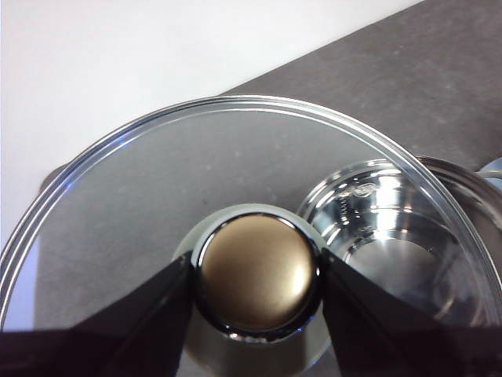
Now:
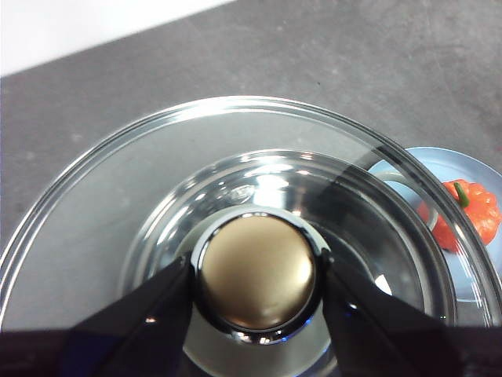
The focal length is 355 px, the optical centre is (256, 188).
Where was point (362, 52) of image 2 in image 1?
[476, 67]
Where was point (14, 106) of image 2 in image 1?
[194, 131]
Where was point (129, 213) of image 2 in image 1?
[278, 205]
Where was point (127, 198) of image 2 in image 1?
[276, 194]
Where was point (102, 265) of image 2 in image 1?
hidden
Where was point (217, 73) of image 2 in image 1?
[341, 96]
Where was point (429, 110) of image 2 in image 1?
out of view
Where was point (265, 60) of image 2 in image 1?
[382, 82]
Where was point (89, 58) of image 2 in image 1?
[242, 92]
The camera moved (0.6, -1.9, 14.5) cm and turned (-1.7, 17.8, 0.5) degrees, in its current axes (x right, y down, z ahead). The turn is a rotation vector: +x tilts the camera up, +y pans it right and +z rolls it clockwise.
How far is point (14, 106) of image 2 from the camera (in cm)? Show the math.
Same point in image 1: (194, 131)
Lens distortion: small
Without the rotation = (194, 131) rotated by (1.7, -17.8, -0.5) degrees = (68, 114)
Parallax in x = 68 - 14 = 54 px
Pixels from centre = 68 - 256 = -188 px
Depth = (focal length * move right - pixels from centre * move ahead) / parallax = (355 * 0.6 - (-188) * 14.5) / 54 = (213 - (-2726)) / 54 = 2939 / 54 = 54.4 cm
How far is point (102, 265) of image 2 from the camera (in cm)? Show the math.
Same point in image 1: hidden, so can't triangulate
Depth by eye ≈ 39.9 cm
